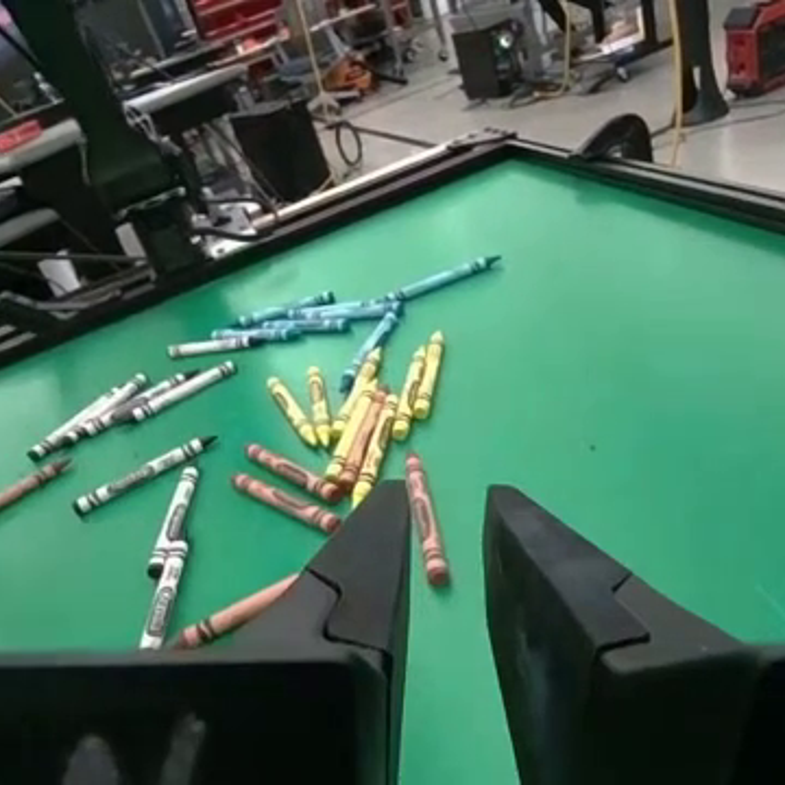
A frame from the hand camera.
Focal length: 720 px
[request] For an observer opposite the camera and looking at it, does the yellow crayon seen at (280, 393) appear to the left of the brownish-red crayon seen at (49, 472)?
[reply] yes
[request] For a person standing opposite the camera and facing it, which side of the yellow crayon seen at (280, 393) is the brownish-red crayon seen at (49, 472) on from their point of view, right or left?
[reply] right
